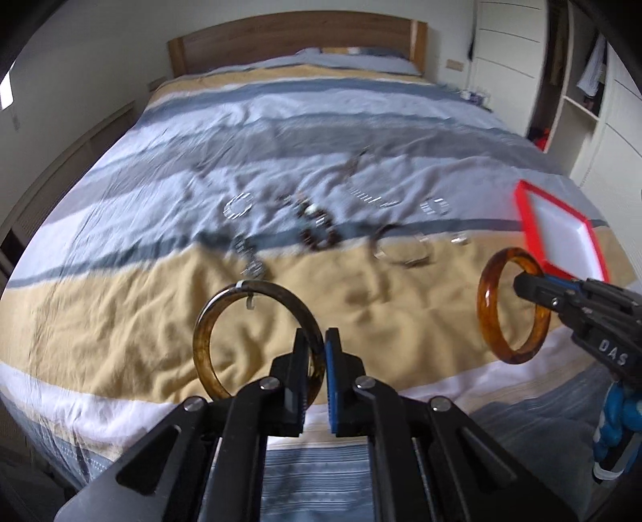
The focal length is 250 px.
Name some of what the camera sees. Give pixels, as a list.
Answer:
- dark brown bangle (209, 321)

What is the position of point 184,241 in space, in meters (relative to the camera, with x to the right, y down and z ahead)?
(-0.164, -0.036, 0.271)

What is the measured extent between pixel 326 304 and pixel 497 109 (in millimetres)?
2060

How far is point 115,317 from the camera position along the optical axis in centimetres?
21.7

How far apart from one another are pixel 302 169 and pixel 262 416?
0.367 m

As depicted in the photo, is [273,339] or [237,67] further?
[237,67]

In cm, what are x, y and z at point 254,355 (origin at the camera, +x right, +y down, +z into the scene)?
(-5.4, 7.2, 19.7)

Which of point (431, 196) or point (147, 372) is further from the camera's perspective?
point (431, 196)

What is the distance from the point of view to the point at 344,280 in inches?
9.40

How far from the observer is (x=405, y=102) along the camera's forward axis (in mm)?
652

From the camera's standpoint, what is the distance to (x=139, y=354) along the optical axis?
18.9 centimetres

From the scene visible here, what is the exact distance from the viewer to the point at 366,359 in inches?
7.23

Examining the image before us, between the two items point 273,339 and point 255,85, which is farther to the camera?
point 255,85

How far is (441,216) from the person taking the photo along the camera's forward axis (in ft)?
0.999

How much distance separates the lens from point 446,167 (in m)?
0.379

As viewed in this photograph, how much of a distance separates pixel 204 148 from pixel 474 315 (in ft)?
1.862

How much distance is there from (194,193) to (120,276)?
0.563ft

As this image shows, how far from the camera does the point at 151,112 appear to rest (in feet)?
2.780
